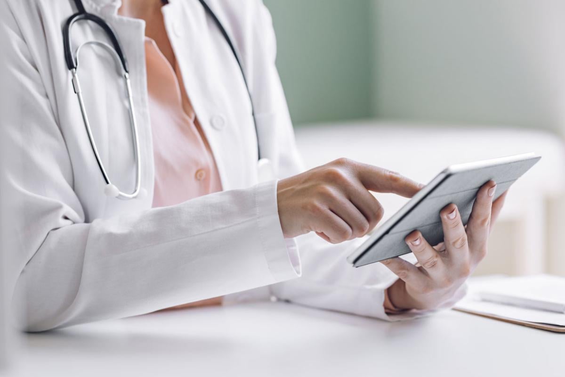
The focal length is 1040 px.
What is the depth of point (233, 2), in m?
1.560
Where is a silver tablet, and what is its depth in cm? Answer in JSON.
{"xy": [435, 200], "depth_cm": 110.0}
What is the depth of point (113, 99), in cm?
137.5
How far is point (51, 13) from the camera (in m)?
1.328
